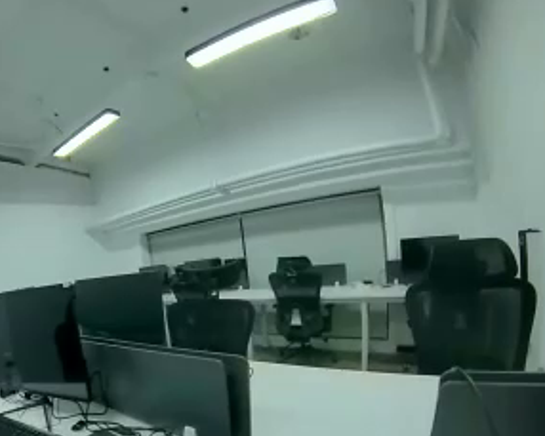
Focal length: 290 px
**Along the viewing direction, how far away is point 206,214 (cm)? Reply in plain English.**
Point 206,214 has a depth from the camera of 438.5 cm.

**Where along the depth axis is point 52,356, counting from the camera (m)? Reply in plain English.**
Along the camera's viewing axis, point 52,356 is 0.609 m out.

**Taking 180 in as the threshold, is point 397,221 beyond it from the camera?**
No

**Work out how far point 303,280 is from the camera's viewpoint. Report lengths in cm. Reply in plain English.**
The camera sees point 303,280 at a depth of 291.4 cm.

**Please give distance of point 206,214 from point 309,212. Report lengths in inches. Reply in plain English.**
The actual distance between point 206,214 and point 309,212 is close to 58.7 in.

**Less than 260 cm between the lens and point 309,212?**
No

